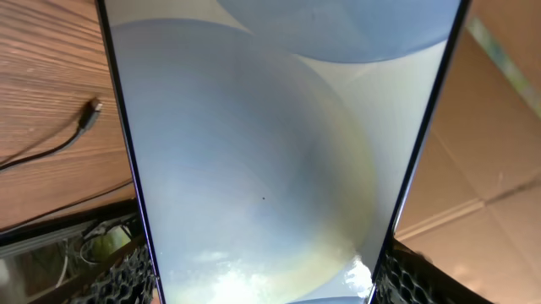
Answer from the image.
Can you tell if the spot at (338, 105) is more than 9 cm away from the camera? True or false?

false

How far into the scene is the spot at (305, 197), counting from the camera?

7.5 cm

Under 19 cm from the camera, the spot at (57, 247)? True or false?

false

Which of these two is further from the camera: the spot at (491, 172), the spot at (73, 204)?

the spot at (491, 172)

What is the true 3D distance from the spot at (438, 130) to the spot at (305, 197)?

84.9 cm

